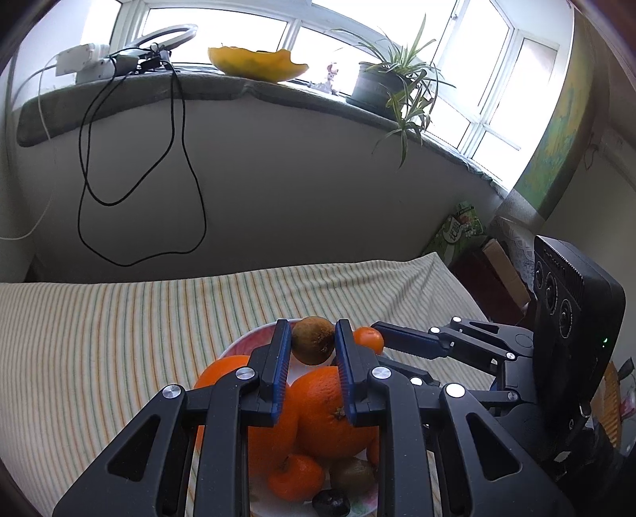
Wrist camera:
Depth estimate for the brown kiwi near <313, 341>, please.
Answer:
111 mm
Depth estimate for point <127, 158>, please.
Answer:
264 mm
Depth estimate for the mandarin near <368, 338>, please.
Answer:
151 mm
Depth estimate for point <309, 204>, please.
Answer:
490 mm
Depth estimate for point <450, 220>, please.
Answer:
720 mm
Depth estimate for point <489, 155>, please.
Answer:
1395 mm
